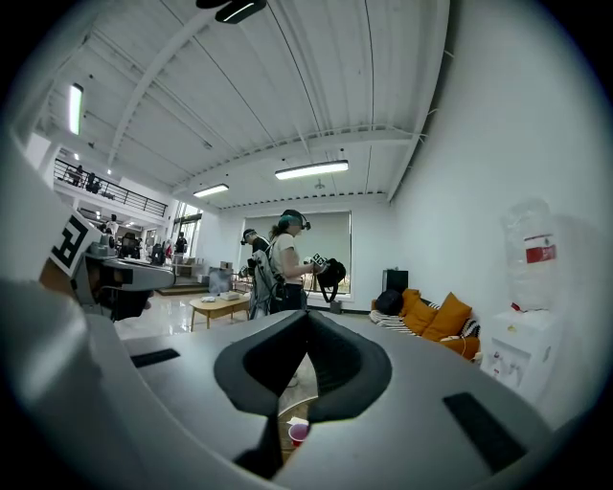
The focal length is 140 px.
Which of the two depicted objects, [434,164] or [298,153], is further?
[298,153]

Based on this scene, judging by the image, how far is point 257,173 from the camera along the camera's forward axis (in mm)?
2790

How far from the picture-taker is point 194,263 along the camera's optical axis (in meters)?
4.392

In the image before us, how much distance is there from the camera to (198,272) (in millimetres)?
4507

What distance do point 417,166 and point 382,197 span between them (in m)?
1.537

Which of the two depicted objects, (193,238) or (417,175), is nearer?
(417,175)

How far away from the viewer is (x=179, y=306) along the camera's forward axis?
2.221 metres

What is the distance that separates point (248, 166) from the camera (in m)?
2.306

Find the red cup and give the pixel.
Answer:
(298, 434)

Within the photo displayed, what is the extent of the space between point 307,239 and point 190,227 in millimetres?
4450

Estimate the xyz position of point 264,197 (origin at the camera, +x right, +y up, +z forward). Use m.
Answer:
(-1.239, 1.199, 3.949)

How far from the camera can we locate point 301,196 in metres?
3.843

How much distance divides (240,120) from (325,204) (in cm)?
272.7

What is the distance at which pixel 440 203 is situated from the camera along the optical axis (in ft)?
4.279

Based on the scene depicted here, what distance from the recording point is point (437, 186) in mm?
1318

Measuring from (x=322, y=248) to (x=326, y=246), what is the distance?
11.3 cm

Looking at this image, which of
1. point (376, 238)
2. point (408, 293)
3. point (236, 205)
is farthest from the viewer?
point (236, 205)

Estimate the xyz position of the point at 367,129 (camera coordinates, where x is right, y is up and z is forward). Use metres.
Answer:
(0.804, 1.502, 1.618)
